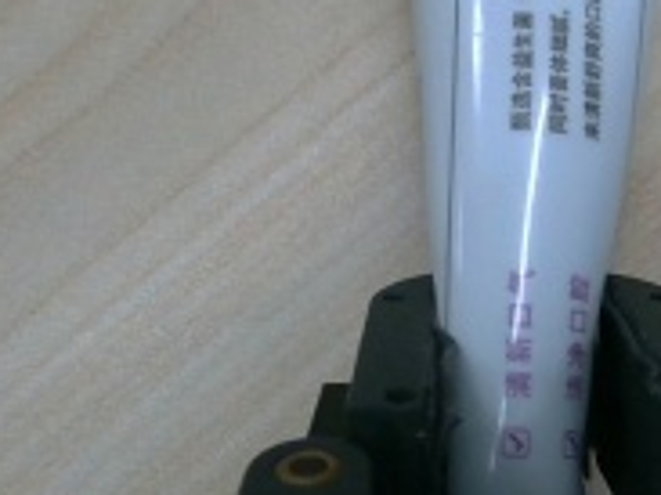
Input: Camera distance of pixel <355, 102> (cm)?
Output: 12.0 cm.
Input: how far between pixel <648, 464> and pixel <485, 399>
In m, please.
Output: 0.018 m.
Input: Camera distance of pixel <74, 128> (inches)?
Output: 4.9 in.
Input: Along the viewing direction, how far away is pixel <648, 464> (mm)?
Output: 72 mm.
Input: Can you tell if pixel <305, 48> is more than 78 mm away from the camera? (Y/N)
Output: Y.
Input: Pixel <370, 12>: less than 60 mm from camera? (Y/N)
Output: N.
